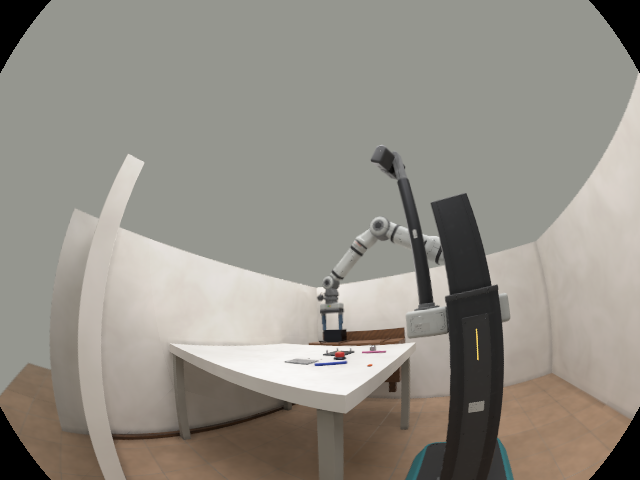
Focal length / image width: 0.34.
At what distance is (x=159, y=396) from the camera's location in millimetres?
926

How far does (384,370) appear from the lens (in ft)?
2.464

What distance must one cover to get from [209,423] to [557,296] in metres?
3.237

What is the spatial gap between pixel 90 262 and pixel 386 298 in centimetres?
251.3

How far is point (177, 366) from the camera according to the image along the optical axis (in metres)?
1.058

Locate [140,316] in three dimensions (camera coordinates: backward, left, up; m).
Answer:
(-1.036, 1.196, -0.510)

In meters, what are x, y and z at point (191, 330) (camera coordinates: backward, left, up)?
(-1.342, 0.969, -0.682)

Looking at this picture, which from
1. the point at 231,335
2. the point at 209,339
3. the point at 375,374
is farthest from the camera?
the point at 231,335

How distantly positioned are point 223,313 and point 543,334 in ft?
10.235

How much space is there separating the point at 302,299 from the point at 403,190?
2.087 meters

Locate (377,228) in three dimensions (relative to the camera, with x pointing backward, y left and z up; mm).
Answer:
(-967, -262, 52)

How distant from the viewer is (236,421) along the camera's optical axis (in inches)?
50.90

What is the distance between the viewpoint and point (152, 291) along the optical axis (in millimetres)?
1165

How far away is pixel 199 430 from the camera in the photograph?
1.003 m

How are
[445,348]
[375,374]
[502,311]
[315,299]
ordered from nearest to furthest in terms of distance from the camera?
[502,311] < [375,374] < [445,348] < [315,299]

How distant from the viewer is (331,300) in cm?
102.2

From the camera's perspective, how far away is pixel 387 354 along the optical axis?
1088 millimetres

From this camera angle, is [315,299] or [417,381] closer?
[417,381]

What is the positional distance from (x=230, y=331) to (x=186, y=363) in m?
0.499

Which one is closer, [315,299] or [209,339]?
[209,339]

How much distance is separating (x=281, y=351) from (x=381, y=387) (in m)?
1.417

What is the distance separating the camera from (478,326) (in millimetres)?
443

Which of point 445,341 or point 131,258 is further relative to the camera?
point 445,341
